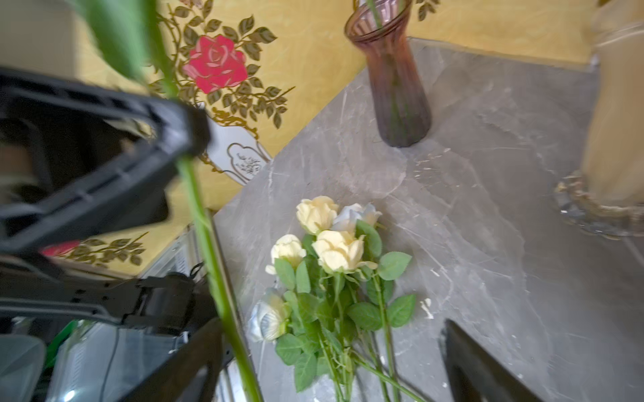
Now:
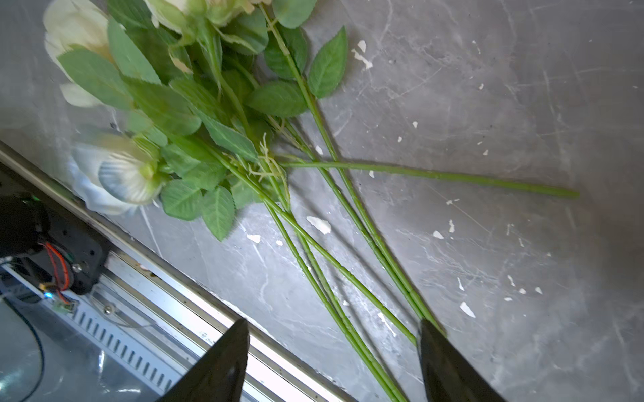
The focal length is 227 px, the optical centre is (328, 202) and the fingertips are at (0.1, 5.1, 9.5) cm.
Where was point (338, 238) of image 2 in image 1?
out of view
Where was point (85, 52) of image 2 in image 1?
[285, 260]
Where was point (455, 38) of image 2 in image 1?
[498, 327]
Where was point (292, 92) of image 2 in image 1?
[375, 313]
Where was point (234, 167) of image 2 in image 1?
[325, 348]
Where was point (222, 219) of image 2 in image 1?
[304, 376]
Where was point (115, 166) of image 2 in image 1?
[269, 317]
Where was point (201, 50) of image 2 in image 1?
[334, 281]
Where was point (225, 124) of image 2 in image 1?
[329, 326]
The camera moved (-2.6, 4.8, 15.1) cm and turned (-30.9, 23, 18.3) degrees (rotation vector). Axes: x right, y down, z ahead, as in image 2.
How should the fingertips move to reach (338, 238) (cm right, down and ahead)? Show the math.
In image 1: out of view, so can't triangulate
Estimated depth ≈ 22.2 cm
Right of the camera = (x - centre x) × depth / focal length = (338 - 328) × 22.2 / 227 = 1.0 cm
Down from the camera = (y - centre y) × depth / focal length = (238 - 202) × 22.2 / 227 = 3.5 cm
Offset = (right, down, depth) - fingertips = (1.0, 3.5, 22.2) - (0.1, 5.1, 9.5) = (0.9, -1.6, 12.7) cm
Is that point where the fingertips would close? no
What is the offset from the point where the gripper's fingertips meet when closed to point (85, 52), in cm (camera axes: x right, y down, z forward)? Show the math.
In image 1: (285, 260)
Lens distortion: small, but non-square pixels can throw off triangulation
Estimated depth ≈ 17.2 cm
Right of the camera ≈ -18.6 cm
Down from the camera ≈ -10.6 cm
Offset = (right, down, depth) - fingertips = (-18.6, -10.6, 17.2) - (0.1, 5.1, 9.5) = (-18.7, -15.7, 7.7) cm
Is that point where the fingertips would close? no
